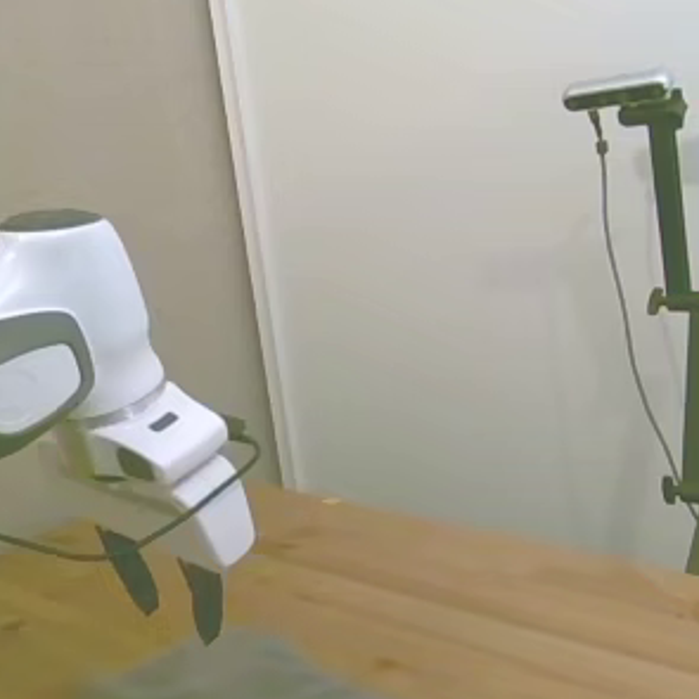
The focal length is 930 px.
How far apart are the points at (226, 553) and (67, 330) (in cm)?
19.0
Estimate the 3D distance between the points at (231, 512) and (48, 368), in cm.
16.5
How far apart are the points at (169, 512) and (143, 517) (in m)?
0.04
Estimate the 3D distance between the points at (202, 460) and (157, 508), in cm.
6.2
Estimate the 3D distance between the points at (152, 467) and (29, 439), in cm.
8.4
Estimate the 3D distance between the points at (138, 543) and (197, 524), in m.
0.15
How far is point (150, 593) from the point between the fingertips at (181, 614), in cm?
3.5
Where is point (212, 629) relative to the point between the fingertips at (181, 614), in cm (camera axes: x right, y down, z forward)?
2.9, 0.3, -3.0
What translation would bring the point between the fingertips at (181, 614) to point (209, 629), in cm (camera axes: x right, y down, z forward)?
2.7, 0.2, -3.2
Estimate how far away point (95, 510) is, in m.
0.73
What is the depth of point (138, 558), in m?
0.76
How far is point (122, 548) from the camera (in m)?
0.74
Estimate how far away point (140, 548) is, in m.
0.76
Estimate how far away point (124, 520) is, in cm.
70.4
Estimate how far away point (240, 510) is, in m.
0.65
